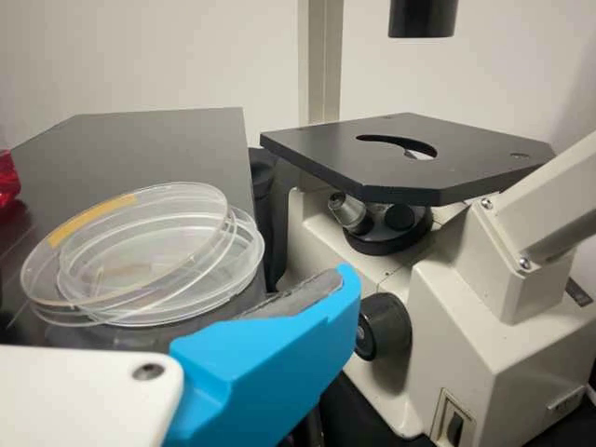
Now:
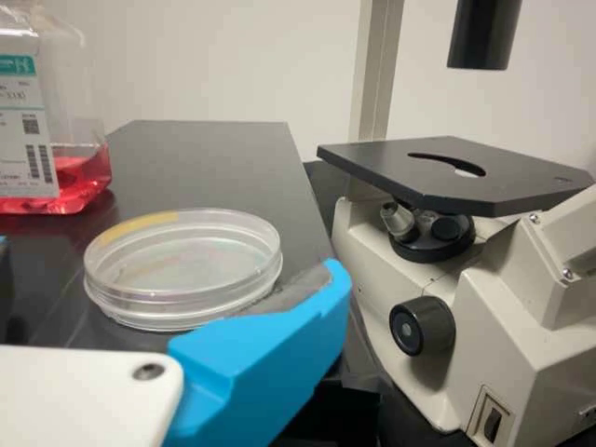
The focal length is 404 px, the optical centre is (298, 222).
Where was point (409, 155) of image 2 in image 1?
[357, 138]
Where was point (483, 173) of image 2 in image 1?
[435, 154]
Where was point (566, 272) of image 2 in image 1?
[523, 262]
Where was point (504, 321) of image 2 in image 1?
[459, 320]
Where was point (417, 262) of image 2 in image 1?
[372, 255]
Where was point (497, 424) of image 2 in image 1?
[460, 429]
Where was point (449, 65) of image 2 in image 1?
[390, 35]
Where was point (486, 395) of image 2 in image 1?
[446, 399]
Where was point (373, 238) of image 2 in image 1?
[328, 231]
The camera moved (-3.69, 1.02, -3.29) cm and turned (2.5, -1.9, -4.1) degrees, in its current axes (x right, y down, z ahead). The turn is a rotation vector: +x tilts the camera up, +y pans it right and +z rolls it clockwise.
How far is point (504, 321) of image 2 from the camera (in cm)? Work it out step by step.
In image 1: (459, 320)
Lens distortion: small
With the camera's turn undone = (459, 320) rotated by (-2.5, 1.9, 4.1) degrees = (469, 352)
Shift in x = 469 - 504 = -35 px
Pixels from centre = 469 - 298 = 171 px
Depth = (focal length · move right - pixels from centre · move ahead) / shift = (404 · (-3.69) - 171 · (-3.29)) / (-35) = (-1490.76 - (-562.59)) / (-35) = -928.17 / (-35) = 26.5 cm
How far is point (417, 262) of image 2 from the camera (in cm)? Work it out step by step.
In image 1: (372, 255)
Lens distortion: small
With the camera's turn undone = (372, 255) rotated by (-2.5, 1.9, 4.1) degrees = (383, 279)
Shift in x = 383 - 417 = -34 px
Pixels from centre = 383 - 298 = 85 px
Depth = (focal length · move right - pixels from centre · move ahead) / shift = (404 · (-3.69) - 85 · (-3.29)) / (-34) = (-1490.76 - (-279.65)) / (-34) = -1211.11 / (-34) = 35.6 cm
